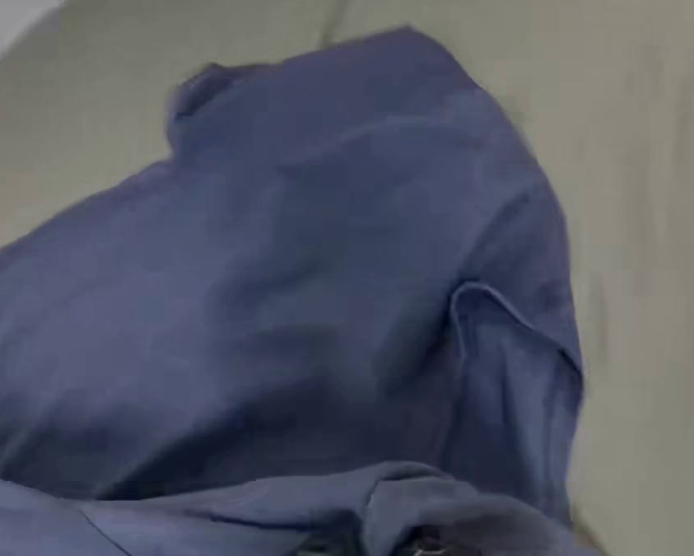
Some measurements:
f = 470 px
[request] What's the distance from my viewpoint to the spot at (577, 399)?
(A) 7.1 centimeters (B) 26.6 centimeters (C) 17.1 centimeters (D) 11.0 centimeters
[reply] C
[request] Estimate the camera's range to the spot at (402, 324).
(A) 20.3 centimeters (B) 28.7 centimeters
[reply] A
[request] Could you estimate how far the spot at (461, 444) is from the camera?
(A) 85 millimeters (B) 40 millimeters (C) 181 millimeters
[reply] C
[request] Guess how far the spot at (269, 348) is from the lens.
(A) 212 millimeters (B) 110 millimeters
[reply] A
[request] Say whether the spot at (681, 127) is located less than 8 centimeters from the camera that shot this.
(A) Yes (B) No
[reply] B
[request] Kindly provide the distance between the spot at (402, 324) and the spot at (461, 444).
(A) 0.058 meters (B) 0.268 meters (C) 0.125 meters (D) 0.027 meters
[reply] A
